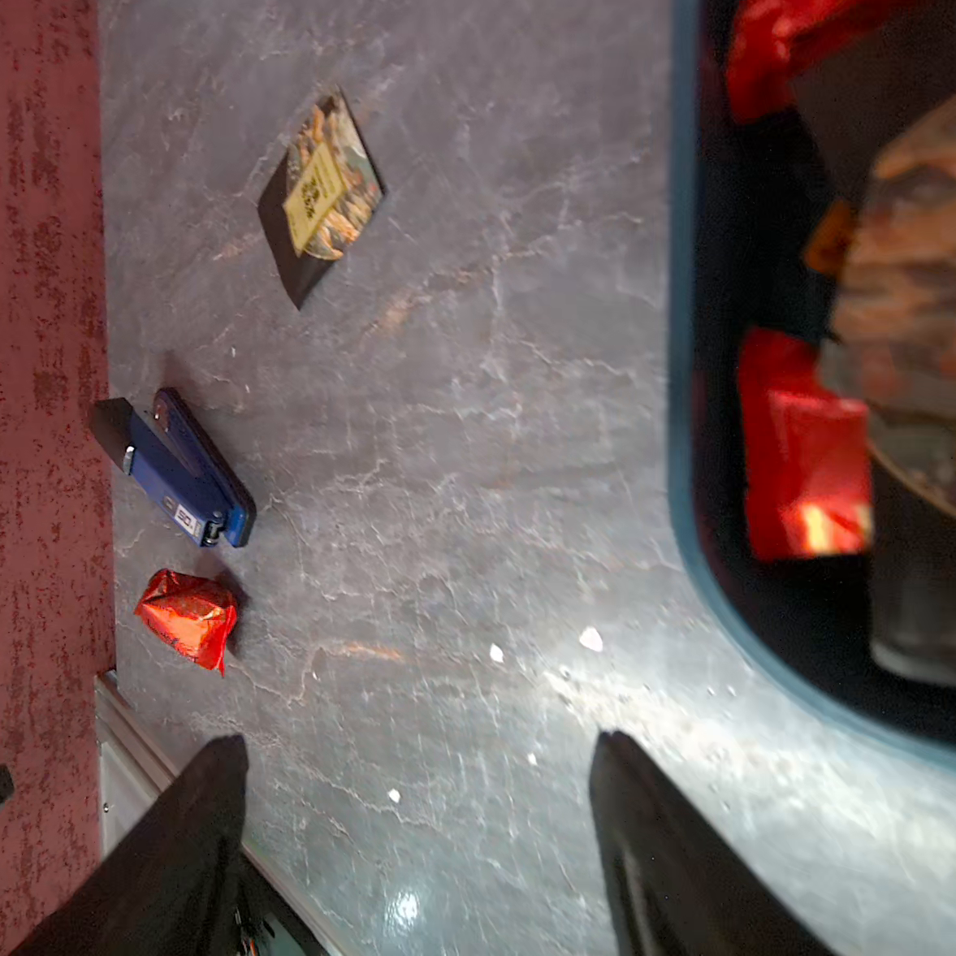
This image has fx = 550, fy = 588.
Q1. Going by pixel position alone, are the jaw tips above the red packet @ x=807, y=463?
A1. no

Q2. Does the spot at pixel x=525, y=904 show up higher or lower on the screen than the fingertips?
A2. lower

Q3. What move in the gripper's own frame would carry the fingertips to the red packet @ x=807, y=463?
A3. 0.093 meters right, 0.029 meters up, 0.053 meters forward

